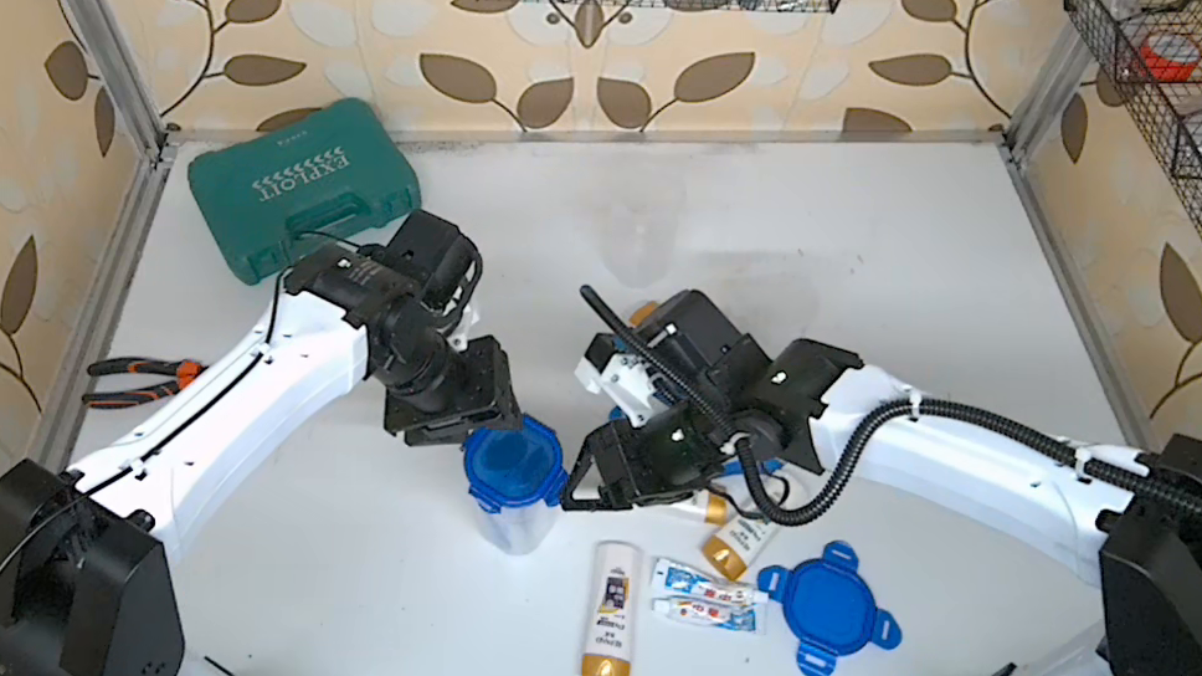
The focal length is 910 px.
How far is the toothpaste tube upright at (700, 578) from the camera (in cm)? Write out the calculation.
Edges: (648, 572), (751, 584)
Physical size ≈ 9.7 cm
Size in the image = √((751 - 648)² + (584 - 572)²) = 104 px
Distance from the camera = focal length × physical size / size in the image = 910 × 9.7 / 104 = 84.9 cm
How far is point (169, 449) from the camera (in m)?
0.476
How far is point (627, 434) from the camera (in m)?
0.738
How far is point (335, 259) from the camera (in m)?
0.611
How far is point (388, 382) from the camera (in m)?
0.684
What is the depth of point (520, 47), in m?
1.164
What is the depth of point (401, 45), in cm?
117.2
